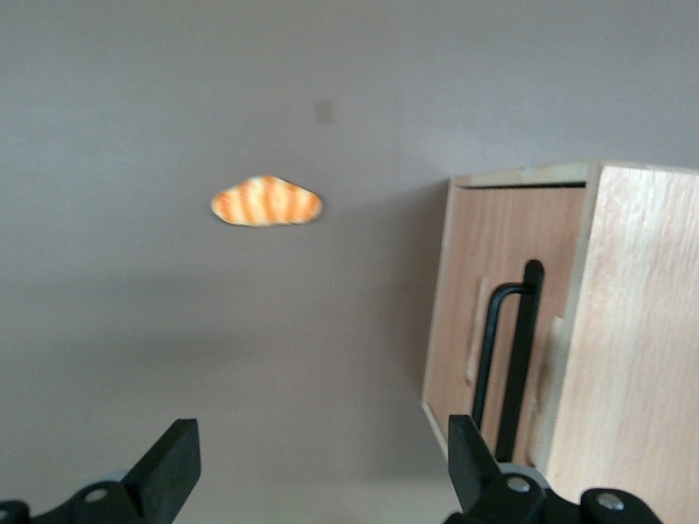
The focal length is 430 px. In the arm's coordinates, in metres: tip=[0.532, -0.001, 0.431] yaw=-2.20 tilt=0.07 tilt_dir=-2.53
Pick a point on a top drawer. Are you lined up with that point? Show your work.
Top drawer: pixel (497, 318)
Spot straight below the gripper: (321, 248)
Gap right in the picture ~ 0.140 m
Gap up in the picture ~ -0.023 m
Picture right, in the arm's axes = (cos(yaw), sin(yaw)) = (cos(-2.20), sin(-2.20)) = (-0.589, -0.808)
Picture up, in the arm's axes = (-sin(yaw), cos(yaw)) = (0.808, -0.589)
Move = gap right * picture right + gap up * picture up = 0.140 * (-0.589, -0.808) + (-0.023) * (0.808, -0.589) = (-0.101, -0.100) m
Target = tip + move = (0.532, -0.001) + (-0.101, -0.100) = (0.431, -0.101) m
Length of the move = sqrt((-0.101)**2 + (-0.100)**2) = 0.142 m
Lined up (within 0.02 m)? 0.142 >= 0.02, so no
